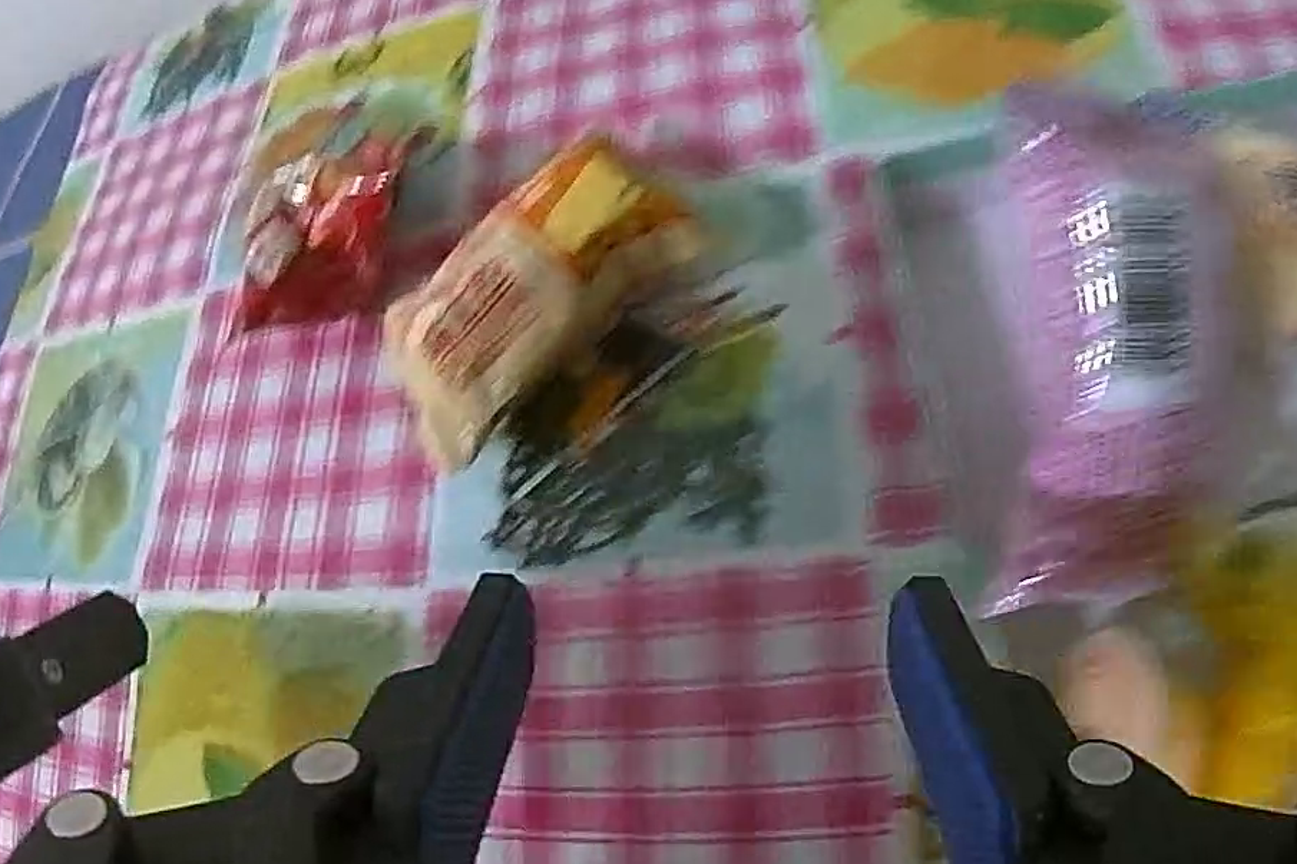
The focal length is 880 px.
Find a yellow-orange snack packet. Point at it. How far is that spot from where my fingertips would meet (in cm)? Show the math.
Where the fingertips would meet: pixel (708, 603), depth ≈ 12.9 cm
Yellow-orange snack packet: pixel (586, 228), depth ≈ 23.9 cm
Ahead = object depth - fingertip depth = 23.9 - 12.9 = 11.0 cm
Right of the fingertips ≈ -3.2 cm
Down from the fingertips ≈ -7.3 cm
Total distance = √(ahead² + right² + down²) = √(11.0² + (-3.2)² + (-7.3)²) = 13.6 cm
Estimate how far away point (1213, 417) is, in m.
0.152
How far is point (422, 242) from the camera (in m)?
0.302
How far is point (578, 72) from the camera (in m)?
0.320
